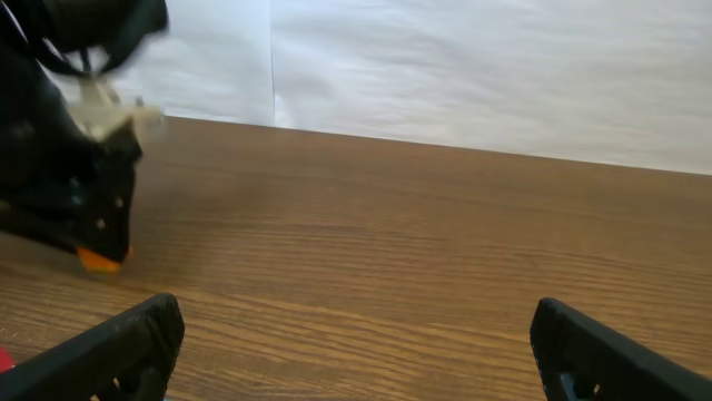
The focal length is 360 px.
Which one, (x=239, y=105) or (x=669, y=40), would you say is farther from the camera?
(x=239, y=105)

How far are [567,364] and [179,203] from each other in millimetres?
433

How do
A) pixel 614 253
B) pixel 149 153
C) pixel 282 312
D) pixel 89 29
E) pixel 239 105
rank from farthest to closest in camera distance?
pixel 239 105 > pixel 149 153 > pixel 614 253 > pixel 282 312 > pixel 89 29

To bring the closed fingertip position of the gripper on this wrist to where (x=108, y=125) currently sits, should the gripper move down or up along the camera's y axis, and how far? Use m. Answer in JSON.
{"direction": "up", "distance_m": 0.086}

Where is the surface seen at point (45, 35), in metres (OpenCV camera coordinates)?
(-0.166, -0.090, 0.192)

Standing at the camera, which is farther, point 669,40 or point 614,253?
point 669,40

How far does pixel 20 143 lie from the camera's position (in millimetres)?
199

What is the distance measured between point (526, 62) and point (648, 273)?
12.60 inches

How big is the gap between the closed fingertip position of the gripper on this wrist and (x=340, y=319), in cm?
21.8

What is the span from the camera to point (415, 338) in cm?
29.4

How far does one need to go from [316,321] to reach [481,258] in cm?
18.6

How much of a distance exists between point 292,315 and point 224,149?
13.23 inches

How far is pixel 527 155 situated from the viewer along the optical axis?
1.976 feet

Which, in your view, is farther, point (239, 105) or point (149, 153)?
point (239, 105)

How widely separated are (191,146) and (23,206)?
1.182ft

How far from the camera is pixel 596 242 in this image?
416 mm

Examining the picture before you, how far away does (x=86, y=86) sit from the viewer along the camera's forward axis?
0.829 feet

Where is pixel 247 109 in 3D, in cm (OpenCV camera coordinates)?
(-19.0, -16.5, 63.2)

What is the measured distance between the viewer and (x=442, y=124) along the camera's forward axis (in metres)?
0.59

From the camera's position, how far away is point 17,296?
0.992ft

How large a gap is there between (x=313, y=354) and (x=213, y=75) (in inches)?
20.19

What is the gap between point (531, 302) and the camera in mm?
334

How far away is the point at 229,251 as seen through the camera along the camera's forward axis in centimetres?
36.6

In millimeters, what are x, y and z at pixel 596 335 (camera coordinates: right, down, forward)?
(47, 26, 71)

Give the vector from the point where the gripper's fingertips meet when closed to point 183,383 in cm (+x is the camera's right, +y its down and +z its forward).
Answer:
(-12.0, 9.5, 15.1)

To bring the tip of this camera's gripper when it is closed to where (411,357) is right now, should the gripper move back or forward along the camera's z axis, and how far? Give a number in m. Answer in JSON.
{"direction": "forward", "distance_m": 0.181}

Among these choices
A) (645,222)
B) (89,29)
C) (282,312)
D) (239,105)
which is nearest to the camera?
(89,29)
